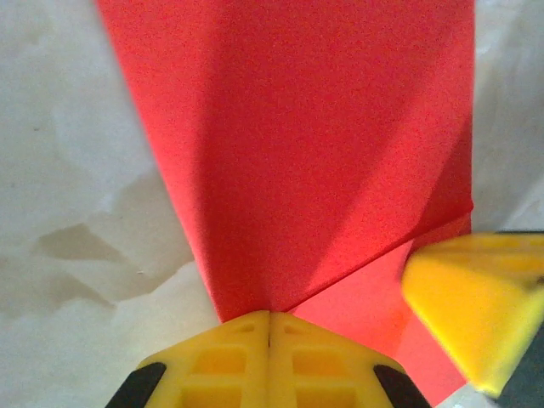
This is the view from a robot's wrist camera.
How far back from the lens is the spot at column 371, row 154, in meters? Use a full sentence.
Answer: The depth of the spot at column 371, row 154 is 0.093 m.
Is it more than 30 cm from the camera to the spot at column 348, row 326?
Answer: No.
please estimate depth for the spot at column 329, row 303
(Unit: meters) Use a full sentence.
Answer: The depth of the spot at column 329, row 303 is 0.103 m.
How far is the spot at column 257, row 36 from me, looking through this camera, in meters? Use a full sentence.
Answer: The estimated depth of the spot at column 257, row 36 from the camera is 0.070 m.
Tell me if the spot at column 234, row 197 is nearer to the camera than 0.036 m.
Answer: No.
